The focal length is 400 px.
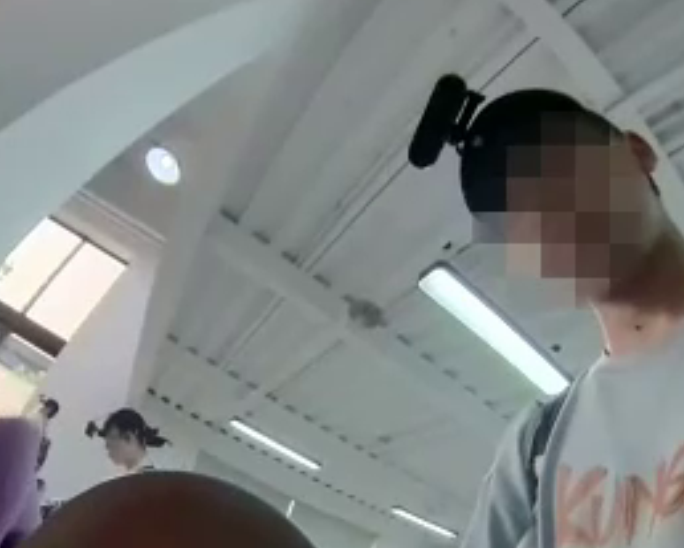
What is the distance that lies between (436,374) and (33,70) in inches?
111.53

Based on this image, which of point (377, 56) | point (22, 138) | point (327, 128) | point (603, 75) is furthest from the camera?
point (327, 128)

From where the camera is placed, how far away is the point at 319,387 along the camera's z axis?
3.518 metres

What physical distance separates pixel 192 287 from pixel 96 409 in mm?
2461

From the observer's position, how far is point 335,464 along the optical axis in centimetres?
399.8

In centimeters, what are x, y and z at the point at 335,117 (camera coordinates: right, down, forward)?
(-3.0, -74.2, 193.0)

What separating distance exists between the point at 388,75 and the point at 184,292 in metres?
2.268

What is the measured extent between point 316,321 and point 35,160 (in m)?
2.520

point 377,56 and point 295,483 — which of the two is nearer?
point 377,56

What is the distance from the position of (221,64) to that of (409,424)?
3.308 m

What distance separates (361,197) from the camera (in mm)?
2170

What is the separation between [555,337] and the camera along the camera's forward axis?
2347 millimetres

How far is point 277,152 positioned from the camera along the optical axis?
215.1 cm

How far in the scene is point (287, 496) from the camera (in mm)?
4196

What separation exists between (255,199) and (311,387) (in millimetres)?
1895

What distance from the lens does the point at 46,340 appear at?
14.058 feet

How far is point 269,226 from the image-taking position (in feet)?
8.223

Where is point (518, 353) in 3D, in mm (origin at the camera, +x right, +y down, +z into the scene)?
(977, 405, 2079)

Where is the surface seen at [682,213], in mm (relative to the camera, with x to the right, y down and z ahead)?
(1500, -361, 1530)

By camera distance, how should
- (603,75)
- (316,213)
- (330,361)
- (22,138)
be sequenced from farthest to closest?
(330,361) > (316,213) > (603,75) > (22,138)

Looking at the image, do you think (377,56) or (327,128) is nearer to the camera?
(377,56)

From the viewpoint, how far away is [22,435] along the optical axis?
0.122m

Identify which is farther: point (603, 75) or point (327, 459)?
point (327, 459)
